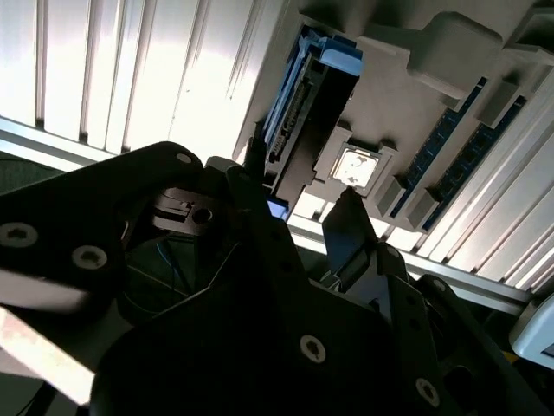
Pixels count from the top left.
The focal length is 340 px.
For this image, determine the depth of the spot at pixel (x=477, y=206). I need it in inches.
around 13.7 inches
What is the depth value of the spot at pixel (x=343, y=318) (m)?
around 0.081 meters
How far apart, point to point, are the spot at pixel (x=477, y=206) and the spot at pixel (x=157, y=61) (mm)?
around 335 millimeters
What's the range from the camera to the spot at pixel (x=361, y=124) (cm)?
around 30.0 centimeters
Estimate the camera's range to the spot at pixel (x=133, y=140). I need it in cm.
around 32.2 centimeters
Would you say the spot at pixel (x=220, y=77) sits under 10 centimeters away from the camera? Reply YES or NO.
NO
